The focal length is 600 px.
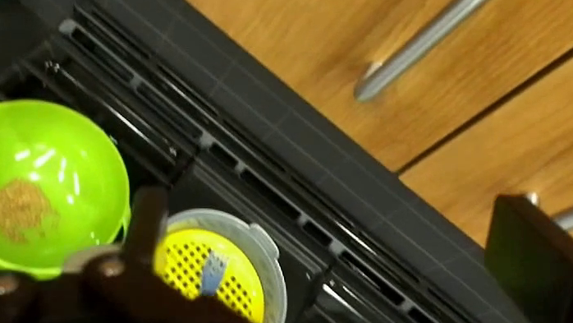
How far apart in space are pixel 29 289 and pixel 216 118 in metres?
0.728

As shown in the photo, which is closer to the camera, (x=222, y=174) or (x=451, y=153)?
(x=451, y=153)

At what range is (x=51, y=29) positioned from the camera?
875mm

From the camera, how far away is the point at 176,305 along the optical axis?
9.8 centimetres

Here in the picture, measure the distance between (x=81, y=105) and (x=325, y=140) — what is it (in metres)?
0.322

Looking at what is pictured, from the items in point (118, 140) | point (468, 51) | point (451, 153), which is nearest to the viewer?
point (468, 51)

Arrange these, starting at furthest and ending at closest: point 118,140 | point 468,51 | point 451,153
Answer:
point 118,140
point 451,153
point 468,51

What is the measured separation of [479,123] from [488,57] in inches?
1.49

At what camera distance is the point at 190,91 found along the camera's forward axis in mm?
819

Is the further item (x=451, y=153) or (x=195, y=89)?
(x=195, y=89)

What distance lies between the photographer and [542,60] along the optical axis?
272mm

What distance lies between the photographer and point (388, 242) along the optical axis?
0.862 metres

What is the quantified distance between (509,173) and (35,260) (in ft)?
1.585

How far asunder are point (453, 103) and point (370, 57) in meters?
0.046

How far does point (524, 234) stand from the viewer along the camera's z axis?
0.152 meters

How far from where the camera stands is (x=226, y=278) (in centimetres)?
70.8

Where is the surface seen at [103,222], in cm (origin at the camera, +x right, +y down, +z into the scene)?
(-20.0, 6.6, 63.9)

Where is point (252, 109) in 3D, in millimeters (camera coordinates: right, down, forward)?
(-47, -70, 807)

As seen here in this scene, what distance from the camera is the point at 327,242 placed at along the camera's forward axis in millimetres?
838

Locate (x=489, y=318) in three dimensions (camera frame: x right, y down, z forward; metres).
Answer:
(0.277, 0.216, 0.868)

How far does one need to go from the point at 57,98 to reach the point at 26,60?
2.39 inches

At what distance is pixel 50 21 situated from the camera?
0.868m

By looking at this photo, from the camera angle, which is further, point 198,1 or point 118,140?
point 118,140
